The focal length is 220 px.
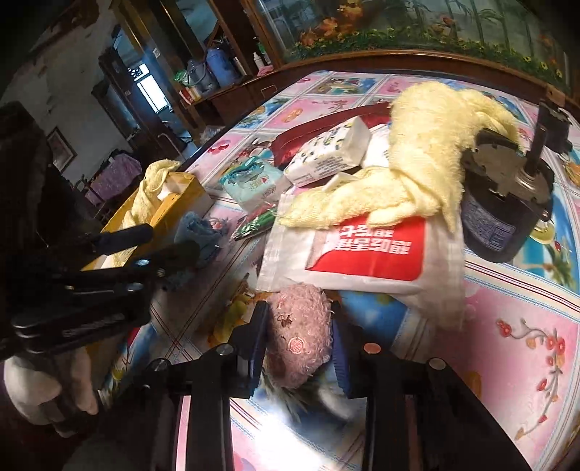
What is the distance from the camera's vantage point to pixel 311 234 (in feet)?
0.43

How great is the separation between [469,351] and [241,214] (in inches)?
8.60

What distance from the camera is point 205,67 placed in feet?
3.78

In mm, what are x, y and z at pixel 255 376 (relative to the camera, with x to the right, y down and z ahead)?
(-15, 47, 71)

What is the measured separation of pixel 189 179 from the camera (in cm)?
22.6

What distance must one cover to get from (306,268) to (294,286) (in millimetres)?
13

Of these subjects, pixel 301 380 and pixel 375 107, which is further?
pixel 375 107

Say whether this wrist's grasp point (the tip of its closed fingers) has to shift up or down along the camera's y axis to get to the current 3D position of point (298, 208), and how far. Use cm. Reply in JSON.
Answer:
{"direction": "up", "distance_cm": 6.3}

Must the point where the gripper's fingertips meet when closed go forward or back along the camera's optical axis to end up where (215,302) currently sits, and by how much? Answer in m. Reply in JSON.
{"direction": "forward", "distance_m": 0.035}

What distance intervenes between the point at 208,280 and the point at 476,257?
207 millimetres

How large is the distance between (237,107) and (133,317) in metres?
1.66

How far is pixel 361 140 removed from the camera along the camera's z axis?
0.518 ft

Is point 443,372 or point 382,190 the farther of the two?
point 382,190

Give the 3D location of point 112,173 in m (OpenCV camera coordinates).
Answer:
(-2.784, -1.150, 2.383)

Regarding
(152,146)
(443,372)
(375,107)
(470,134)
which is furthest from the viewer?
(152,146)

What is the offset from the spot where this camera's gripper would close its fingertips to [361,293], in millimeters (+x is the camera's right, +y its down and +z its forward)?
(39, -10, 0)

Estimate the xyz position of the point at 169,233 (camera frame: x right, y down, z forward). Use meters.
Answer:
(-0.132, -0.017, 0.205)

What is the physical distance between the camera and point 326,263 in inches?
4.56

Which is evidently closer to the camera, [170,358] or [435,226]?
[435,226]

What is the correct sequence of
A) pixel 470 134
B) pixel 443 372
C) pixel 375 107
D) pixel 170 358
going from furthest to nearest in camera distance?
pixel 375 107 → pixel 170 358 → pixel 470 134 → pixel 443 372

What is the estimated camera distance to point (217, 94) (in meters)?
1.28

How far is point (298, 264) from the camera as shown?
4.94 inches

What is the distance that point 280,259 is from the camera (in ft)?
0.46

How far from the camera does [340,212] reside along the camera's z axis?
113 mm

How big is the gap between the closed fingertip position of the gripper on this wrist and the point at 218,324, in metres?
0.07

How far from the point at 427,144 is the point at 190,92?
2.12m

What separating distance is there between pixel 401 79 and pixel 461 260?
44.9 cm
